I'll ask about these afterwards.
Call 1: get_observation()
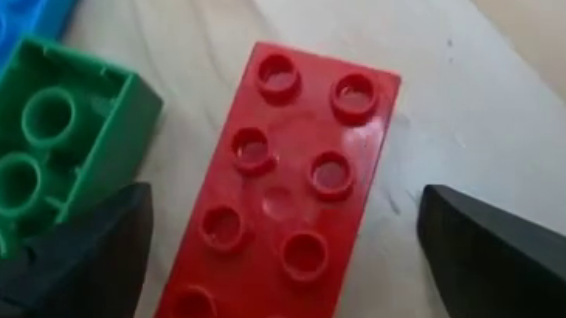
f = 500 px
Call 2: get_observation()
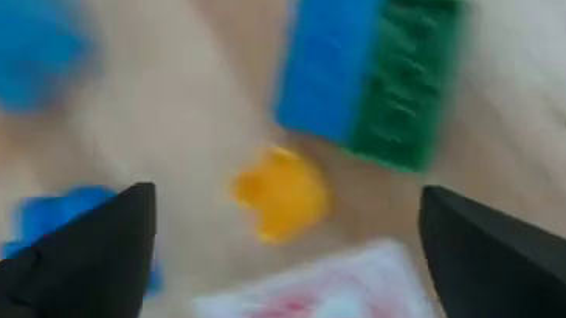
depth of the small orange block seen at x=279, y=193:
8.2 inches.
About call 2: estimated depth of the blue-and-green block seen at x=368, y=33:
7.6 inches.
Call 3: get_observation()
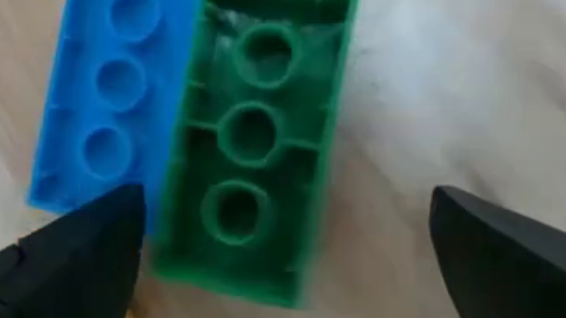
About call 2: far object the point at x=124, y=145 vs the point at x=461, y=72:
The point at x=124, y=145.
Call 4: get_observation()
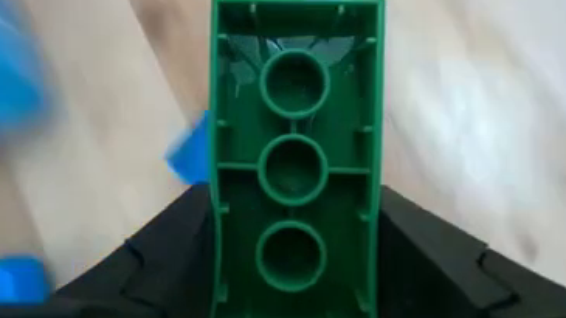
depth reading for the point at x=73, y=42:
9.3 inches.
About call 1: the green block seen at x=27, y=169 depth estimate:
3.8 inches.
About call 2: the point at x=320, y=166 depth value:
8.5 inches.
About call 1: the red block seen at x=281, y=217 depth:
3.5 inches.
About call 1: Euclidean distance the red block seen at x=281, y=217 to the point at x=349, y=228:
0.5 inches.
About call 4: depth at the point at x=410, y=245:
3.2 inches.
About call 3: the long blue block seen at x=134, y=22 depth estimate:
4.3 inches.
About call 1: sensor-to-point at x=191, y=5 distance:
4.8 inches.
